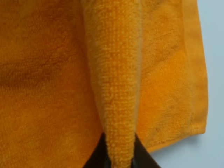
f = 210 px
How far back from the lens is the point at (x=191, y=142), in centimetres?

Depth: 19.9 cm.

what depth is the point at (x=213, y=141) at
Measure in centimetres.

Depth: 21.1 cm.

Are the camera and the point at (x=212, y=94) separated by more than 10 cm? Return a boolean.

true

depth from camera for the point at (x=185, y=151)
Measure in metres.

Close to 0.197 m.

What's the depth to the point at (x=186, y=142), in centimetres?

Roughly 19.6 cm.

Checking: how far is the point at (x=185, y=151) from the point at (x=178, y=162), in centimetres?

Best guess: 1.2 cm.

